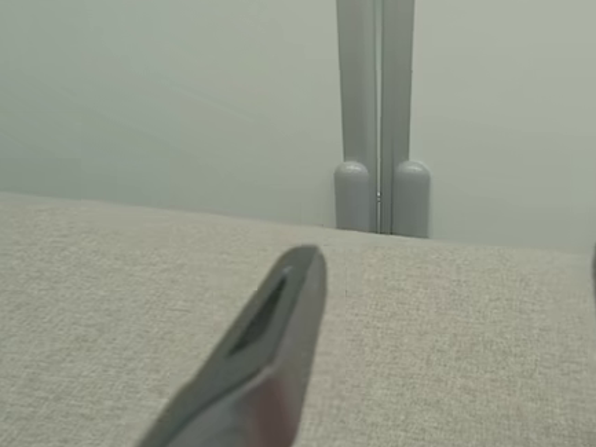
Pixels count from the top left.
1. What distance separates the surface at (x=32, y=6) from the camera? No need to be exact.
707mm
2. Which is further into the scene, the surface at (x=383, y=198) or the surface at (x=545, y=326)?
The surface at (x=383, y=198)
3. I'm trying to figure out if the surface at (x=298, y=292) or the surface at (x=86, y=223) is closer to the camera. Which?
The surface at (x=298, y=292)
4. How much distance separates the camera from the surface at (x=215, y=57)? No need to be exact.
691mm
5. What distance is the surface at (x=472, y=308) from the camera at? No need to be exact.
339mm
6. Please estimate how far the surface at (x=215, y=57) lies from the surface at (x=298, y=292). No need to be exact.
620mm
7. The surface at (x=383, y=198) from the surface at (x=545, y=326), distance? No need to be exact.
421mm
